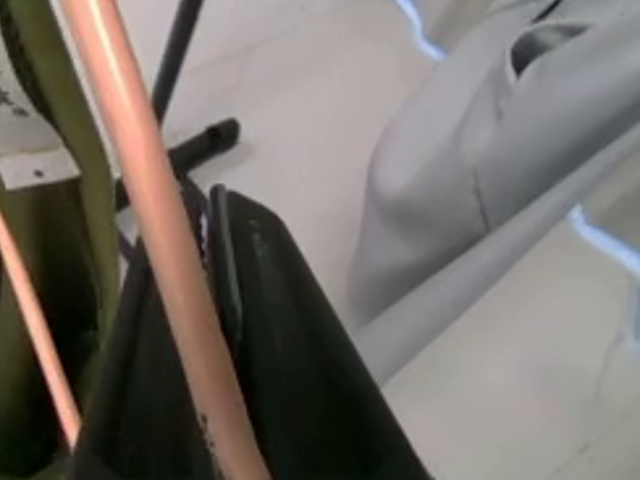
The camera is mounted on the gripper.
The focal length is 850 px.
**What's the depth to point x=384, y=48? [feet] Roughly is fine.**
roughly 5 feet

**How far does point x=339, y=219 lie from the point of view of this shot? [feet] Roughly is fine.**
roughly 4 feet

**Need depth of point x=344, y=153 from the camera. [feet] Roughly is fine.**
roughly 5 feet

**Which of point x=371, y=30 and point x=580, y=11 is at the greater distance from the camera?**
point x=371, y=30

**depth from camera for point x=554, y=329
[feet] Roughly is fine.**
roughly 5 feet

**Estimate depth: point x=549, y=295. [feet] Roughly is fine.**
roughly 5 feet

